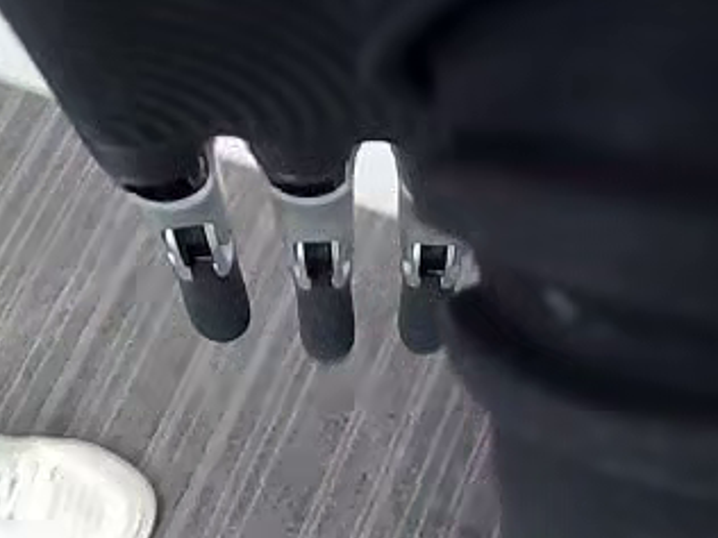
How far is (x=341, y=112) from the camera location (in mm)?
82

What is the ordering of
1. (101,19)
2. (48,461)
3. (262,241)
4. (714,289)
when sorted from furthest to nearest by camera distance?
(262,241) > (48,461) > (101,19) > (714,289)

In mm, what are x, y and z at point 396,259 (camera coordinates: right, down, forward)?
(37, -7, 657)

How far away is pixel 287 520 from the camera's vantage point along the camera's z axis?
22.60 inches

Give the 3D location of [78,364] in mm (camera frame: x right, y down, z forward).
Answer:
(-254, 91, 662)

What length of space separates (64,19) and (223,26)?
17mm

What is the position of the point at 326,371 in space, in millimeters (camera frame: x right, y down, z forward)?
(-29, 93, 624)

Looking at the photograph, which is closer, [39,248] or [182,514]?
[182,514]

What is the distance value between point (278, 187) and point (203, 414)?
0.512 m

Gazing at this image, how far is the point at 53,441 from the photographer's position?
1.988ft

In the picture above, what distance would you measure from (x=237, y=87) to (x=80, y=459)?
0.577 meters

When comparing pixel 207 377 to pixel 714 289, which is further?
pixel 207 377

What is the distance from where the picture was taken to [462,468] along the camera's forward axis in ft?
1.867

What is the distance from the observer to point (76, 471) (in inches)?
22.75

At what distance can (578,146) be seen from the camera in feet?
0.209

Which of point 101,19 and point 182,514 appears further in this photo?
point 182,514

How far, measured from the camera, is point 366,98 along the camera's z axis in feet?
0.251

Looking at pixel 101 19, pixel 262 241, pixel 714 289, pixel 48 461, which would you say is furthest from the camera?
pixel 262 241

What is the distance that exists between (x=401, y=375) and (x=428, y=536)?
0.145m

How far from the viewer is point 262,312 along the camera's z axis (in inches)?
25.87

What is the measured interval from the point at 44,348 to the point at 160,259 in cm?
13.2

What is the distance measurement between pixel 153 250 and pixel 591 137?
67.1 centimetres

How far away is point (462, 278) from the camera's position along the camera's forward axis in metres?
0.171
